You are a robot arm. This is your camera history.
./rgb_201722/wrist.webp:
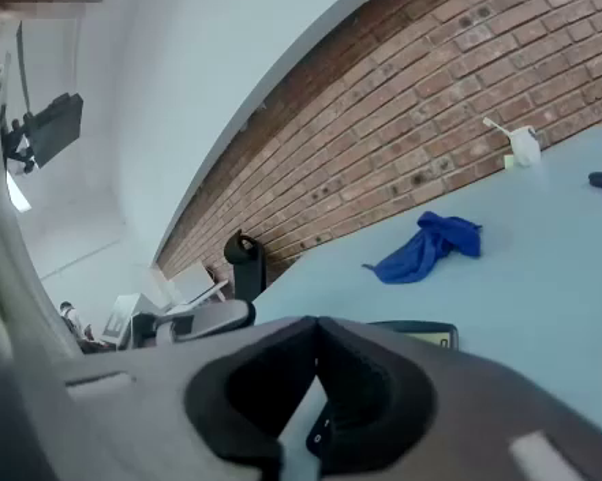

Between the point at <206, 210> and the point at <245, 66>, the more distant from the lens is the point at <206, 210>.
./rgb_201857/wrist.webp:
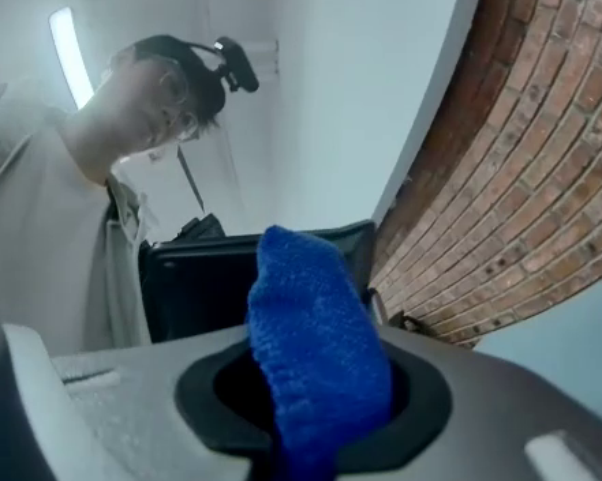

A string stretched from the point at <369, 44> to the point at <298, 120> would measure 820 millimetres.
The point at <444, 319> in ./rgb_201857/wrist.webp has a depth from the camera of 814 millimetres.
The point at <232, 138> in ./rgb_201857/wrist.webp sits 1902 millimetres from the camera.
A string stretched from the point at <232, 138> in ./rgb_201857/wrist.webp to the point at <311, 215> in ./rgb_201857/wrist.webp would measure 1181 millimetres.
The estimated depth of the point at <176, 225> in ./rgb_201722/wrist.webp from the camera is 1945 millimetres.
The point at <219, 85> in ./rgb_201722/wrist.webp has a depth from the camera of 713 millimetres.
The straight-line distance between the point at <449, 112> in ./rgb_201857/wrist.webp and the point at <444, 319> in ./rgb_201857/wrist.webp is 866 millimetres.
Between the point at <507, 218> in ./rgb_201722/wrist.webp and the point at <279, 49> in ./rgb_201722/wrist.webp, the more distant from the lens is the point at <279, 49> in ./rgb_201722/wrist.webp.
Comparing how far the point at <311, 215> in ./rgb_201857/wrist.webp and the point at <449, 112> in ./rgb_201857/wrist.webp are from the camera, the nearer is the point at <449, 112> in ./rgb_201857/wrist.webp.
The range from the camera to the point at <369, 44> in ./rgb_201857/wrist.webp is 497 millimetres.
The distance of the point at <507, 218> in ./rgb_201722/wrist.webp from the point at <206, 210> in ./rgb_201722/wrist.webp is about 1607 millimetres.
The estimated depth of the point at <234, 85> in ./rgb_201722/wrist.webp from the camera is 674 millimetres.
